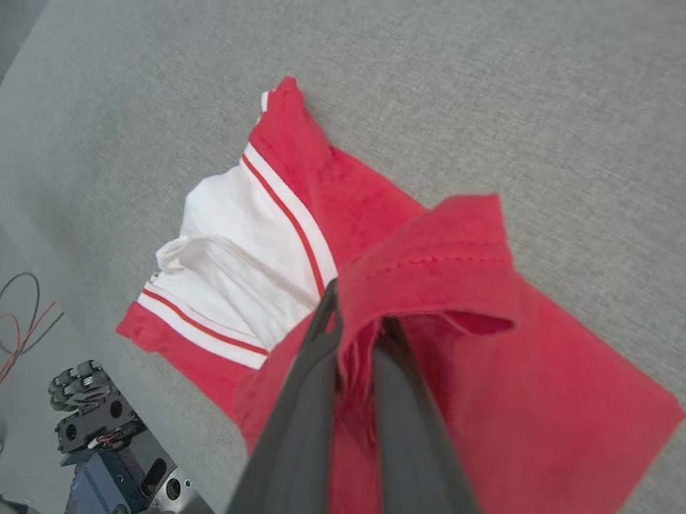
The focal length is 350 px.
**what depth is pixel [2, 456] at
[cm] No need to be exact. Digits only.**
105

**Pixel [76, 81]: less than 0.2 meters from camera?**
no

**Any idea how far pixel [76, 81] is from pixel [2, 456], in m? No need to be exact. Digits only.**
1.35

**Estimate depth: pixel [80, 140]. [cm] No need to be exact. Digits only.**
32

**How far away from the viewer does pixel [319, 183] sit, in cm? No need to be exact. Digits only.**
20

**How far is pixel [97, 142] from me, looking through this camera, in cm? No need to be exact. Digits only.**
31

